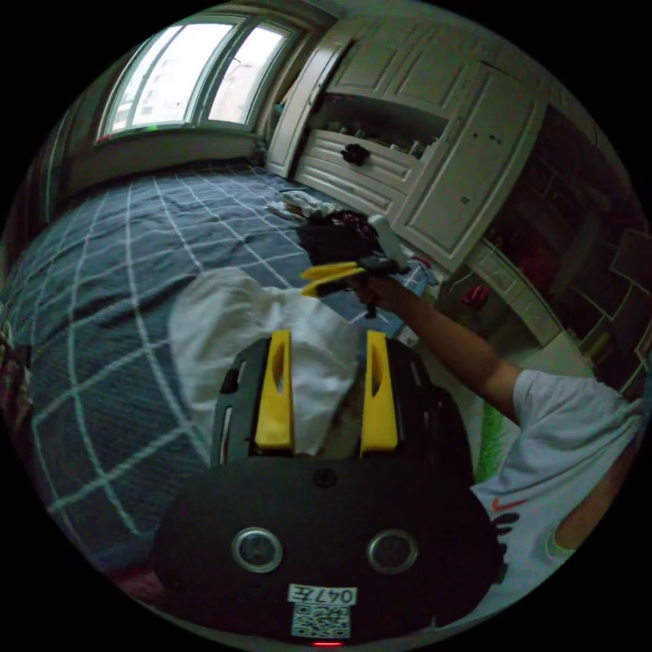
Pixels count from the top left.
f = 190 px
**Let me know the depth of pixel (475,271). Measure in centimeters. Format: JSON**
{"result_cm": 108.5}

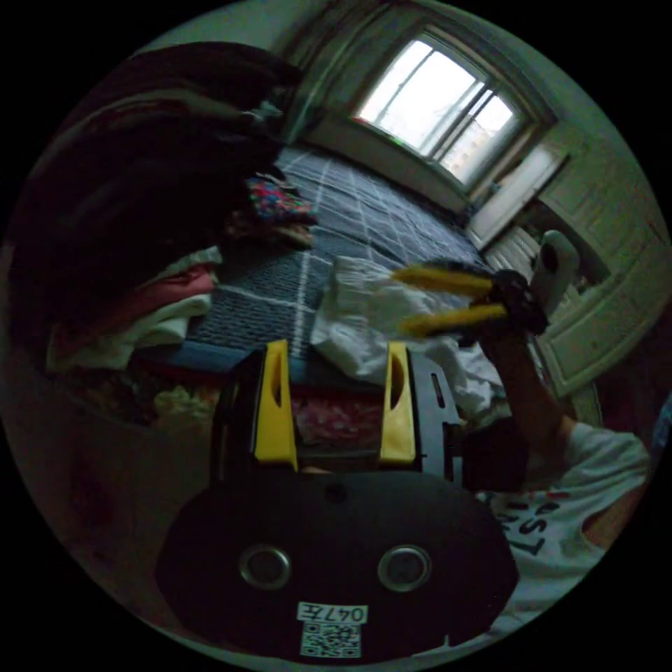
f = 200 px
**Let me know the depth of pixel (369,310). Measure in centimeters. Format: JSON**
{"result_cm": 38.2}

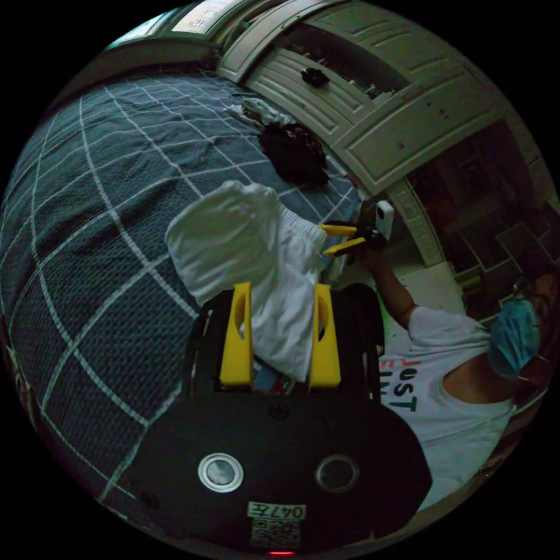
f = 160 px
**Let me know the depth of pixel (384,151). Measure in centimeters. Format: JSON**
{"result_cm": 88.6}

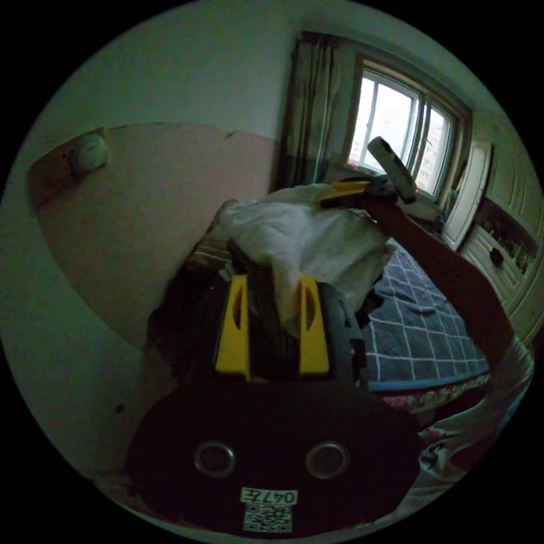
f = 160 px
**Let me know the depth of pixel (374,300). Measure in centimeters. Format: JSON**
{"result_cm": 28.3}

